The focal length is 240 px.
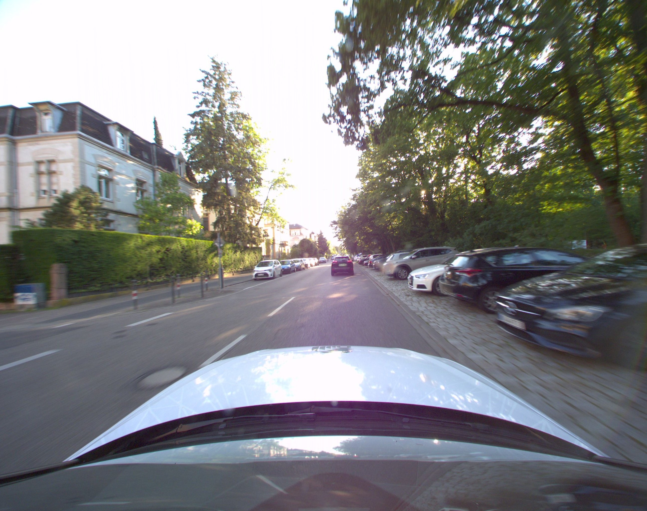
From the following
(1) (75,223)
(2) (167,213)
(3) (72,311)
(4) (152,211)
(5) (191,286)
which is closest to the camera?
(3) (72,311)

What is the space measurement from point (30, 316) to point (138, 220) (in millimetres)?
13864

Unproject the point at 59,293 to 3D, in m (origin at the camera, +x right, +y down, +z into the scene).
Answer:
(-10.82, 1.55, 9.75)

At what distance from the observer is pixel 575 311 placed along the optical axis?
3020 millimetres

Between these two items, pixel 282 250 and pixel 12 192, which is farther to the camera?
pixel 282 250

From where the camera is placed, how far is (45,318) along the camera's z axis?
850 cm

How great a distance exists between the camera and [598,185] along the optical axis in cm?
750

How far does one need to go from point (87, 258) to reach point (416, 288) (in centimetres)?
1415

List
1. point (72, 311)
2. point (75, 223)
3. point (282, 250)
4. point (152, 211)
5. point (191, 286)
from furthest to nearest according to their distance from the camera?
point (282, 250) > point (152, 211) > point (191, 286) > point (75, 223) > point (72, 311)

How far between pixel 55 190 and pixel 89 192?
6.12 metres

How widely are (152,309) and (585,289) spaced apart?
1119 centimetres

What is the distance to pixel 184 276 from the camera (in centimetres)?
1742

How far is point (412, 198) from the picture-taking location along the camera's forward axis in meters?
19.8

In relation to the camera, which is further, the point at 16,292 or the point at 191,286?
the point at 191,286

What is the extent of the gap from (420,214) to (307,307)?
17887mm

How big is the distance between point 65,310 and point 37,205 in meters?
12.7

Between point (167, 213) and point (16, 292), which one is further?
point (167, 213)

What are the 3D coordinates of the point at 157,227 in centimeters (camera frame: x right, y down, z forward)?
(-1315, -202, 1869)

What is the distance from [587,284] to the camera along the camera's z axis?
335 centimetres

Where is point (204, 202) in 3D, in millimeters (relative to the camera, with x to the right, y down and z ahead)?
(-12482, -5105, 24488)

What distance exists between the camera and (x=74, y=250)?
34.2 feet

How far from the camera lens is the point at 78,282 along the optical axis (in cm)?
1051

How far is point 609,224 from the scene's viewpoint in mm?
7427
